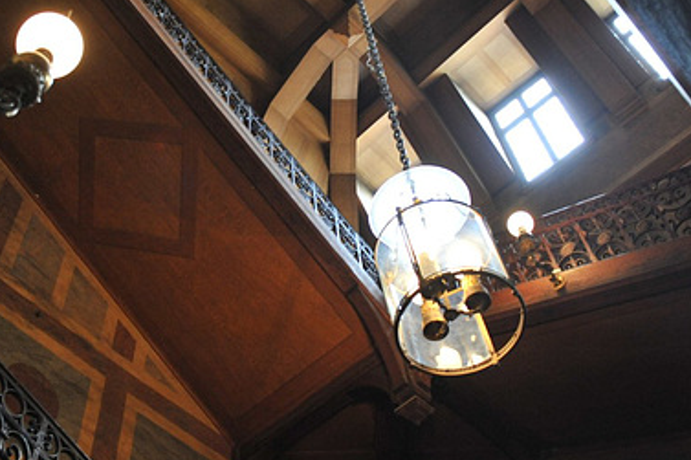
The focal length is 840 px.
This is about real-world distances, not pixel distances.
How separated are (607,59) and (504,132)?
5.62 ft

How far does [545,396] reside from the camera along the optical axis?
6.68 m

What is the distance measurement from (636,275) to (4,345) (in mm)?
4328

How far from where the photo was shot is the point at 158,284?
696cm

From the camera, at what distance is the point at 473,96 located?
10.9m

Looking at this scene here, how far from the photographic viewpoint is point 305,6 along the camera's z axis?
409 inches

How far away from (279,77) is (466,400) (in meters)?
5.24

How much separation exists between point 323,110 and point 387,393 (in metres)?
5.19

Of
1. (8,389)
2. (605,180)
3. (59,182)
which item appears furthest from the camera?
(605,180)

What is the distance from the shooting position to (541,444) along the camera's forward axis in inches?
281

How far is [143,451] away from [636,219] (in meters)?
3.98

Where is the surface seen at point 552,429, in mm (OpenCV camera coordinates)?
(1651, 1598, 6987)

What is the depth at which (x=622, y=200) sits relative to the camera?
6368 mm

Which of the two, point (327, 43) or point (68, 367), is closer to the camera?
point (68, 367)

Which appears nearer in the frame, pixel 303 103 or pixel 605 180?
pixel 605 180

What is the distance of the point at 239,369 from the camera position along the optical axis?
6.97m

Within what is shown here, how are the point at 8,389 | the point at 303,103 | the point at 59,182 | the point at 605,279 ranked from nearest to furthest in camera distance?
1. the point at 8,389
2. the point at 605,279
3. the point at 59,182
4. the point at 303,103

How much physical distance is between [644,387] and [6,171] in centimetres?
536

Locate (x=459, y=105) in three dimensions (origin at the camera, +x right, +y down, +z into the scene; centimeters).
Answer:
(136, -150, 1023)

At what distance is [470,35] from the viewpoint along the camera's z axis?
33.6 ft

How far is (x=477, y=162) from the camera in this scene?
32.2ft

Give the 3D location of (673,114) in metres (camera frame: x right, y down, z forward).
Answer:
(3.15, -1.12, 8.35)

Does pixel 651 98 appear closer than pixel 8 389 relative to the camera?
No
